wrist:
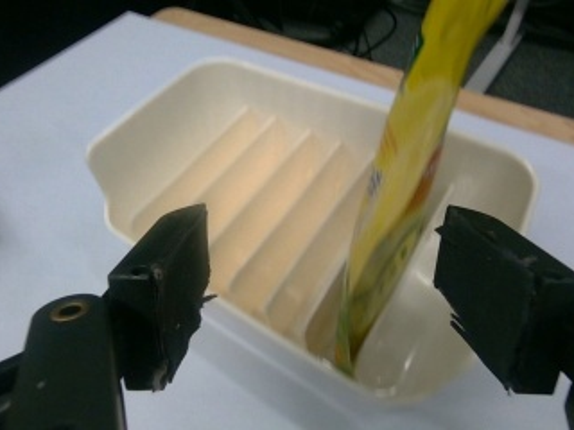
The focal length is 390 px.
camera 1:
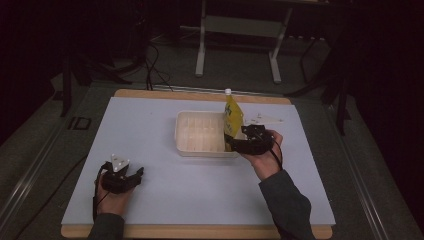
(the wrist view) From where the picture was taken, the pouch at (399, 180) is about 14.5 cm away.
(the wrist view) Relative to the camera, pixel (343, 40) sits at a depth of 165.7 cm.
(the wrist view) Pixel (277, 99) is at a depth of 27.5 cm.
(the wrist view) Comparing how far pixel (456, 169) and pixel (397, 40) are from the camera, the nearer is pixel (456, 169).
